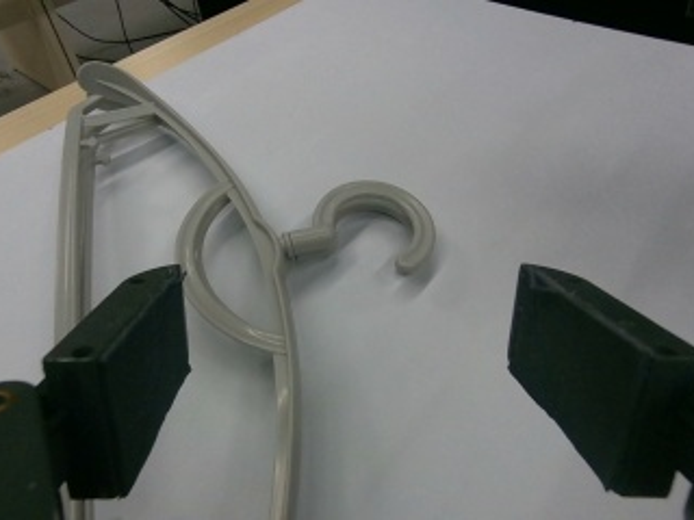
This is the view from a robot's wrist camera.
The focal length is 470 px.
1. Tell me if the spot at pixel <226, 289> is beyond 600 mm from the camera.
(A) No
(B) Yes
A
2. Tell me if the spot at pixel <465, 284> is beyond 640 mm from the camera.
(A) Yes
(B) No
B
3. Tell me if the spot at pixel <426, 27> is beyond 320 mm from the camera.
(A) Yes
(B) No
A
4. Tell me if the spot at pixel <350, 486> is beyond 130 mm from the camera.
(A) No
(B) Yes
B
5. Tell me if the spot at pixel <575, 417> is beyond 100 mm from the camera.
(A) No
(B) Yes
A
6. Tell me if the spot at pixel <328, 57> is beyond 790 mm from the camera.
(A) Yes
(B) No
B
